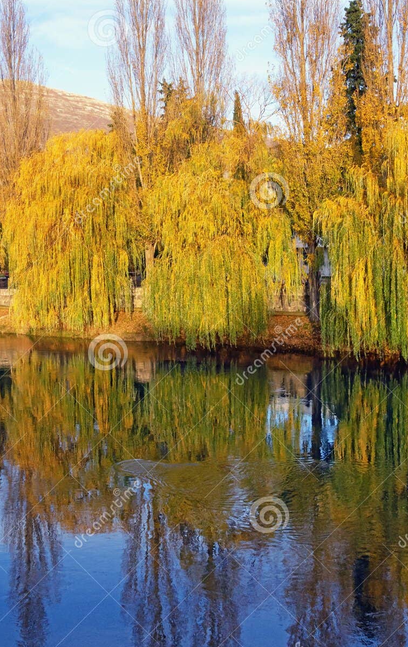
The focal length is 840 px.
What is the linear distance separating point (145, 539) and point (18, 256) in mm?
21253

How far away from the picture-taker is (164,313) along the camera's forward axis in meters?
27.9

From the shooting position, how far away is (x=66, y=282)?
3004 cm

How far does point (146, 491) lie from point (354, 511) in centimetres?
318

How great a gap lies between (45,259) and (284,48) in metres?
11.1

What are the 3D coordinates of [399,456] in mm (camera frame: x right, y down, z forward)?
(3517, 2384, 15396)

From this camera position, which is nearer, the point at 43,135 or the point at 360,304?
the point at 360,304

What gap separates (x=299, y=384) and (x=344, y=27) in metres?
25.7

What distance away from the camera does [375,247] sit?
2325 centimetres

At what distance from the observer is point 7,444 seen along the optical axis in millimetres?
16230

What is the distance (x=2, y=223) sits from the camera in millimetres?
32593

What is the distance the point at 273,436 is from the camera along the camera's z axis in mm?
16820

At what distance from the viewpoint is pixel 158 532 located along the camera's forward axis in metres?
11.3

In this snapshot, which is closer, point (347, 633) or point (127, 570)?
point (347, 633)

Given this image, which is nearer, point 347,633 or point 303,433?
point 347,633

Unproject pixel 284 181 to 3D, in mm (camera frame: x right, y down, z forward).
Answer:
(2675, -4713, 27803)

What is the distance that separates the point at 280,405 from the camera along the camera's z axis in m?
19.8

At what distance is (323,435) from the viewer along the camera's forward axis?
1693 centimetres

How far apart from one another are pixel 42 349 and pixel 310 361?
953cm

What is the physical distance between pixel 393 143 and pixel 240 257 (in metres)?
6.48

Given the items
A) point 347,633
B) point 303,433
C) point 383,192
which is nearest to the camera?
point 347,633

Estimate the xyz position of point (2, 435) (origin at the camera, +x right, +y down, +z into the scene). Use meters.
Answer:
(-4.05, 2.23, 16.97)

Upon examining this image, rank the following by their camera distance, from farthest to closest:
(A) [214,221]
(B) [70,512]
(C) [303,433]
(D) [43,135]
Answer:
(D) [43,135]
(A) [214,221]
(C) [303,433]
(B) [70,512]
